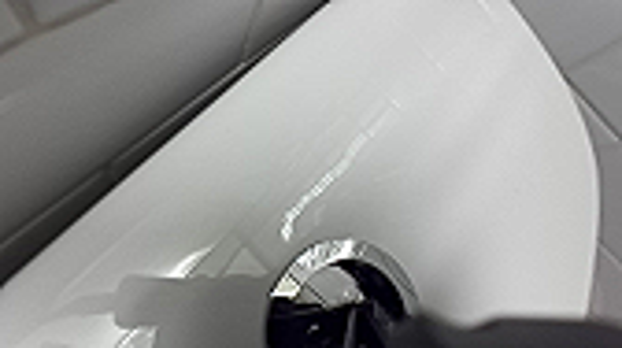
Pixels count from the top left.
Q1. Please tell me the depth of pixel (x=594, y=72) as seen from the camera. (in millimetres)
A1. 255 millimetres

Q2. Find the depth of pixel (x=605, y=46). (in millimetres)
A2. 242 millimetres

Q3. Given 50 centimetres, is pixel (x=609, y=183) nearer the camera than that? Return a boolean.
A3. true

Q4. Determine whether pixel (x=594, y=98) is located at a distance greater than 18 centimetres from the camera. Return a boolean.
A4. true

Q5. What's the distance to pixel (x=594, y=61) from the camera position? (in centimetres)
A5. 25.1 centimetres

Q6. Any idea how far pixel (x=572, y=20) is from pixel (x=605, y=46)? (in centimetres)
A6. 3.0 centimetres

